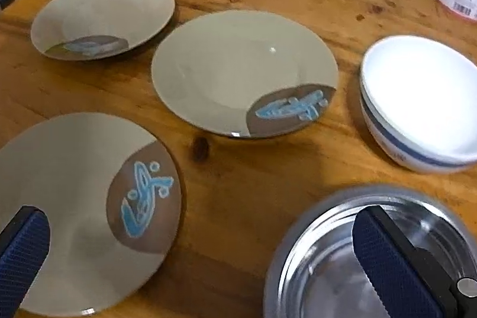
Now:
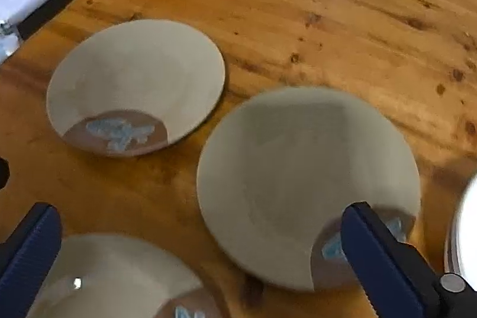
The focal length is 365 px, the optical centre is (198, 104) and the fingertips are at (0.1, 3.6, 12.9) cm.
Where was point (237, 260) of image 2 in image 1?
[187, 121]
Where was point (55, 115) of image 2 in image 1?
[38, 42]
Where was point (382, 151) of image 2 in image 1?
[303, 47]
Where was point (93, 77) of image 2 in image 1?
[67, 19]
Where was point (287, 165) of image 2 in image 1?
[227, 57]
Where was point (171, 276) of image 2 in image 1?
[130, 140]
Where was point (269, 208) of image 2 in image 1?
[213, 86]
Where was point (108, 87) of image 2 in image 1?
[79, 24]
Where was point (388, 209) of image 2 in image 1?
[311, 85]
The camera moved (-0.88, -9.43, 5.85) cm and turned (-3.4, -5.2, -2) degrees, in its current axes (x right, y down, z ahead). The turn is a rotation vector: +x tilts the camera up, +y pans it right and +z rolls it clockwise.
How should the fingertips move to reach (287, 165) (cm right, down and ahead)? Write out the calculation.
Match in image 1: (227, 57)
Lens distortion: small
Corrected for the turn = (227, 57) rotated by (3.4, 5.2, 2) degrees = (263, 36)
Shift in y = 36 − 165 = -129 px
Pixels from centre = 36 − 104 = -68 px
Depth = (focal length × move down − pixels from centre × move ahead) / shift = (365 × (-9.43) − (-68) × 5.85) / (-129) = (-3441.95 − (-397.8)) / (-129) = -3044.15 / (-129) = 23.6 cm
Right of the camera ≈ 6.0 cm
Down from the camera ≈ 4.1 cm
From the fingertips = (right, down, depth) − fingertips = (6.0, 4.1, 23.6) − (0.1, 3.6, 12.9) = (5.9, 0.5, 10.7) cm
Between the fingers? no
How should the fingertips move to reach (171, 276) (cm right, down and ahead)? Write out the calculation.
Match in image 1: (130, 140)
Lens distortion: too large to triangulate
Depth ≈ 19.7 cm
Right of the camera ≈ -1.6 cm
Down from the camera ≈ 10.1 cm
From the fingertips = (right, down, depth) − fingertips = (-1.6, 10.1, 19.7) − (0.1, 3.6, 12.9) = (-1.7, 6.5, 6.8) cm
Between the fingers? no
